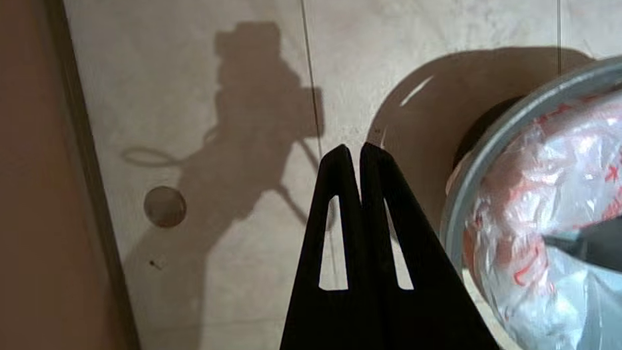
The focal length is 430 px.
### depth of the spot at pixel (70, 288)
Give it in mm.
528 millimeters

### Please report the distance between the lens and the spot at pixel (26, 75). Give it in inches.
19.9 inches

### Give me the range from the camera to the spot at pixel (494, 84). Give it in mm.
553 millimeters

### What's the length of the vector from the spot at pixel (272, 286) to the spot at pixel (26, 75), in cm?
41.0 centimeters

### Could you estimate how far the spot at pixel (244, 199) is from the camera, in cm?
60.8 centimeters

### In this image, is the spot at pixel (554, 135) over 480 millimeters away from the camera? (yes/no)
no

